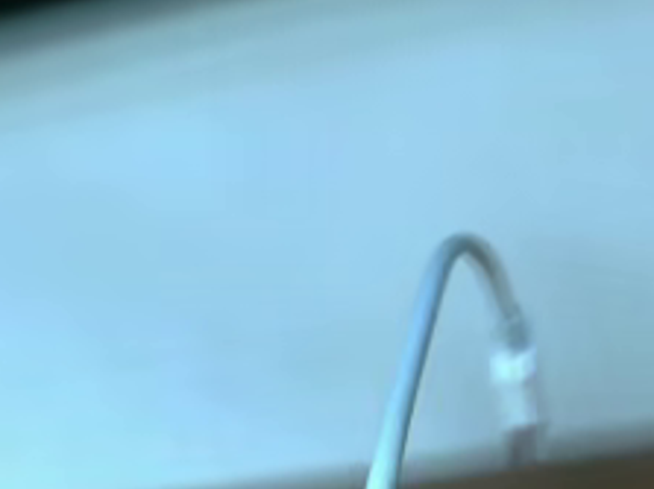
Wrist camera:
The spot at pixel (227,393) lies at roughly 0.663 m from the camera.
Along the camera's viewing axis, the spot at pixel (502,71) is 0.517 m out.
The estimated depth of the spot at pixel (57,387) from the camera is 0.666 m.
